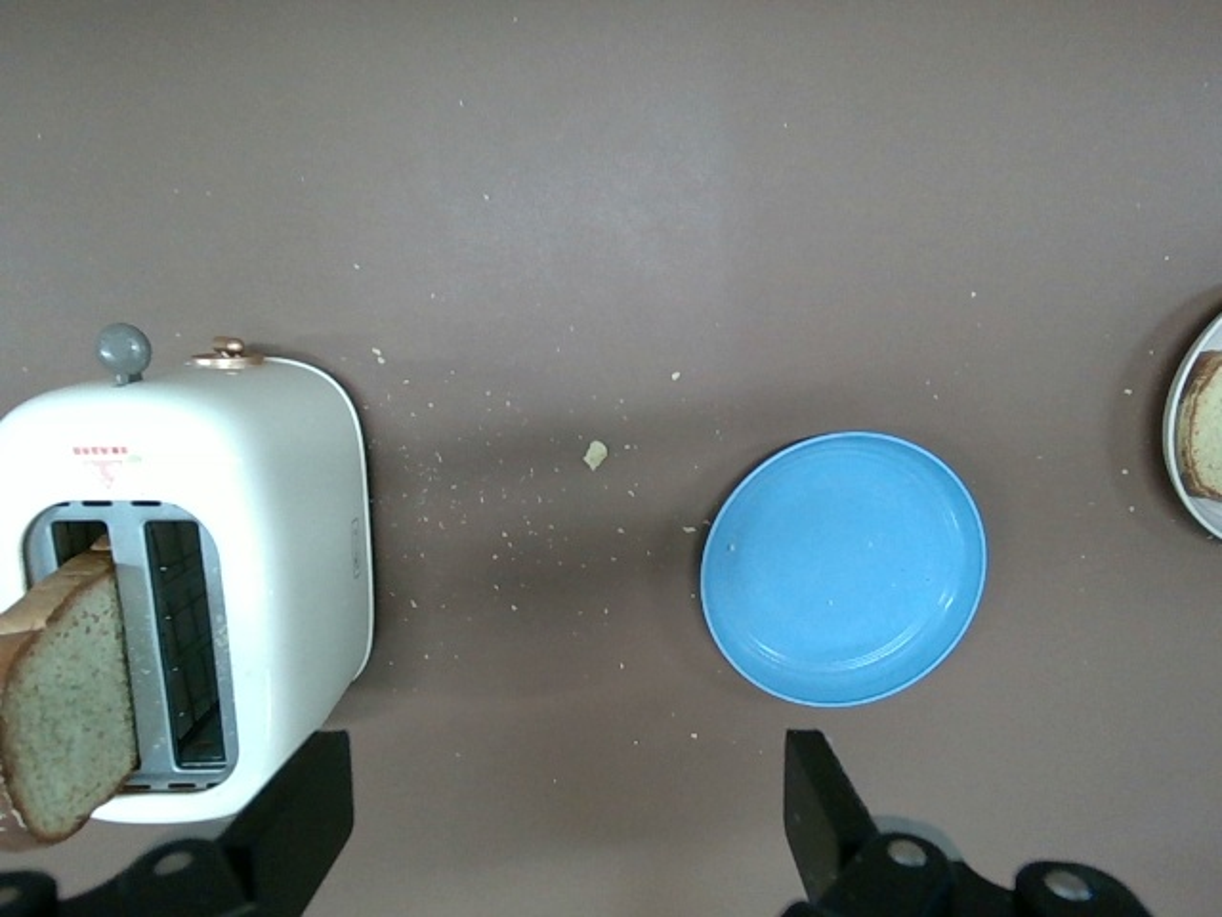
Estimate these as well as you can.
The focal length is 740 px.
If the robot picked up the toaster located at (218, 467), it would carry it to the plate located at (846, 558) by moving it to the right in the frame.
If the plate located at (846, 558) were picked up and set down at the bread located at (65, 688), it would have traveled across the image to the left.
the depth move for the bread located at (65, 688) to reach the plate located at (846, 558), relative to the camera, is farther
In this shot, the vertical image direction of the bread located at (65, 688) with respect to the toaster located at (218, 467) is down.
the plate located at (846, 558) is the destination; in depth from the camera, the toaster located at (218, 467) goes farther
